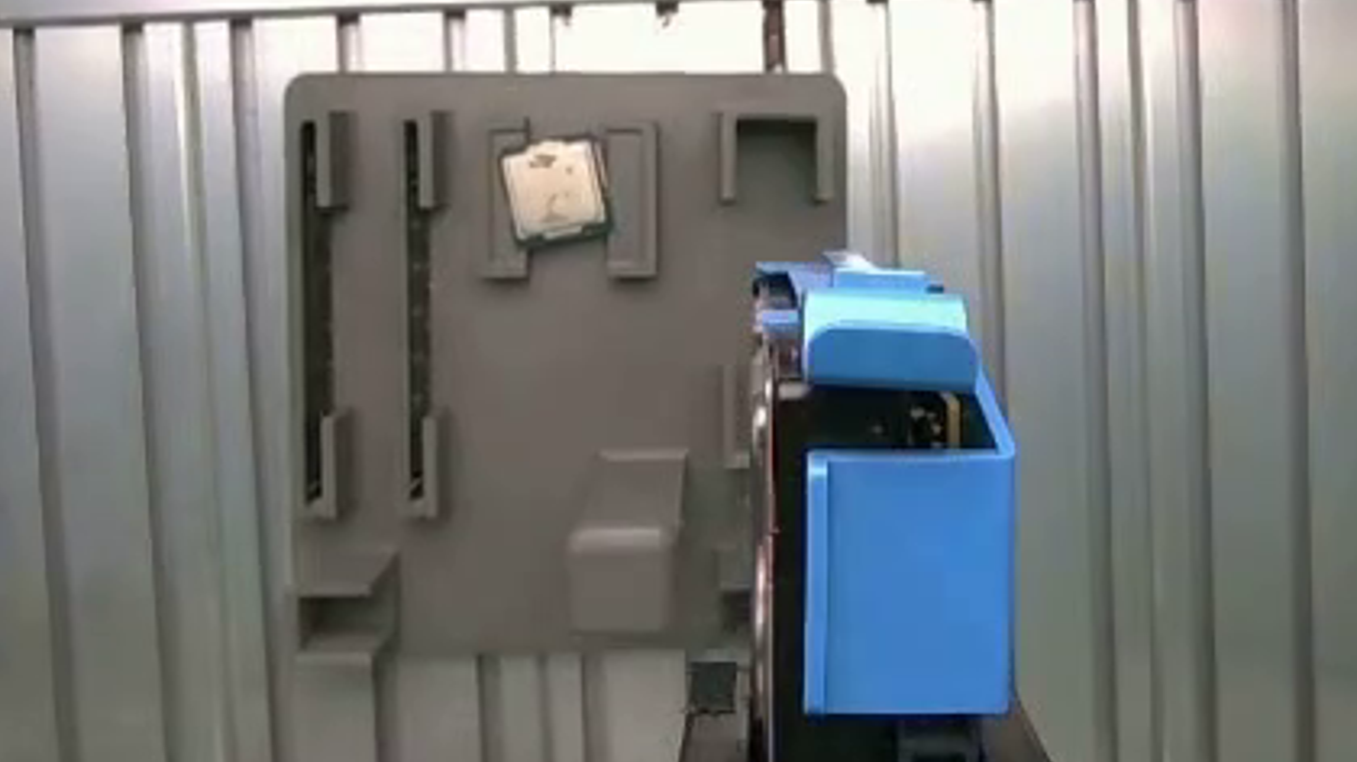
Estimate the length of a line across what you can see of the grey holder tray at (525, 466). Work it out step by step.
Actual size ≈ 21.5 cm
Edges: (565, 75), (565, 647)
Apparent size = 647 - 75 = 572 px
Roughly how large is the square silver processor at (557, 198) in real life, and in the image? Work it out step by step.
Actual size ≈ 3.6 cm
Edges: (547, 139), (565, 238)
Apparent size = sqrt((565 - 547)^2 + (238 - 139)^2) = 101 px
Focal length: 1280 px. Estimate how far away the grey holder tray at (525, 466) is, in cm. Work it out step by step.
Distance = focal length * actual size / apparent size = 1280 * 21.5 / 572 = 48.1 cm
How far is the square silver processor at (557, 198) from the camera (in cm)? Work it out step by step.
Distance = focal length * actual size / apparent size = 1280 * 3.6 / 101 = 45.6 cm
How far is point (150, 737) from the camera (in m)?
0.483
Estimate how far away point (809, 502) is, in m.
0.116
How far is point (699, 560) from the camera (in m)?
0.483
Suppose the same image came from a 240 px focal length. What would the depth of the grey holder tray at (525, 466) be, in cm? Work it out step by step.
Distance = focal length * actual size / apparent size = 240 * 21.5 / 572 = 9.0 cm
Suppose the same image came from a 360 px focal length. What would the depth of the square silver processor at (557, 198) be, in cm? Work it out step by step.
Distance = focal length * actual size / apparent size = 360 * 3.6 / 101 = 12.8 cm
